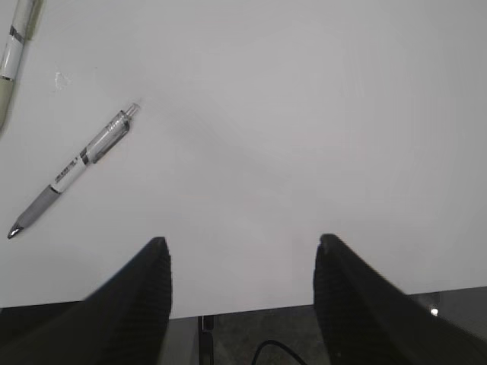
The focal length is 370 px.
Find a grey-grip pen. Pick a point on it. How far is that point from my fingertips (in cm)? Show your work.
Where the fingertips would meet: at (241, 246), depth ≈ 12.1 cm
Grey-grip pen: at (70, 174), depth ≈ 30.7 cm
Ahead = object depth − fingertip depth = 30.7 − 12.1 = 18.6 cm
Right of the fingertips ≈ -14.2 cm
Down from the fingertips ≈ -2.0 cm
Straight-line distance = √(ahead² + right² + down²) = √(18.6² + (-14.2)² + (-2.0)²) = 23.5 cm
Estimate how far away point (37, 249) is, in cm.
31.7
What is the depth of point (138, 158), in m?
0.321
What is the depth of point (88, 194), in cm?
31.9
